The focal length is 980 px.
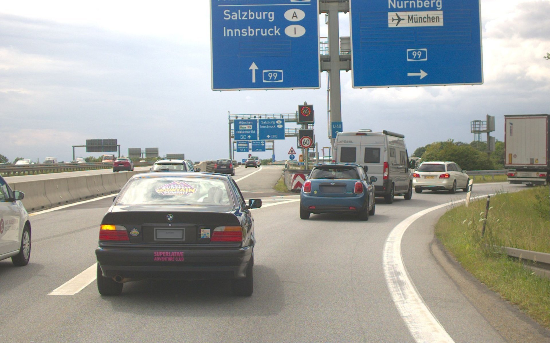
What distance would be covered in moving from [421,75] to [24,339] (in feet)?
149

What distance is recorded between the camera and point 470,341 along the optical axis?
324 inches

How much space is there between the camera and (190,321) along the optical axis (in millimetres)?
9186

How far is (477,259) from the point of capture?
1422cm

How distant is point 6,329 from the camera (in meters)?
8.54

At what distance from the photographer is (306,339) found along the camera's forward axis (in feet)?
27.0

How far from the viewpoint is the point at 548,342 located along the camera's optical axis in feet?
27.0

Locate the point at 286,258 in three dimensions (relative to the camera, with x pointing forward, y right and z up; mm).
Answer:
(14846, 206, -1358)

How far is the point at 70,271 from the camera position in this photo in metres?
13.1

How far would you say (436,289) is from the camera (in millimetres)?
11437

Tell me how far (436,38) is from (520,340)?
45.0 metres

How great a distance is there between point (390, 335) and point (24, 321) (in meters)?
3.35

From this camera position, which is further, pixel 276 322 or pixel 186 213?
pixel 186 213

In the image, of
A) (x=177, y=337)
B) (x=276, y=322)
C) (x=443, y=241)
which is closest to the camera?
(x=177, y=337)

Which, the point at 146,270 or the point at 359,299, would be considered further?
the point at 359,299

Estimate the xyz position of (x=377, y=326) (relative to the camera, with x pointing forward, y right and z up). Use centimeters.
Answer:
(898, 96, -144)

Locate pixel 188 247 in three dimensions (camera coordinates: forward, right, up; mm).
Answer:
(9682, -839, -777)

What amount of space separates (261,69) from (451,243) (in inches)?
1383

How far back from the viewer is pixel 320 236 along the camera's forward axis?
62.5ft

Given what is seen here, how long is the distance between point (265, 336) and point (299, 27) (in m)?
44.4

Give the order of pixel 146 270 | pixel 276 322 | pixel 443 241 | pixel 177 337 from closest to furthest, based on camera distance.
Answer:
pixel 177 337 → pixel 276 322 → pixel 146 270 → pixel 443 241

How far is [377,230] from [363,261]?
6.59m
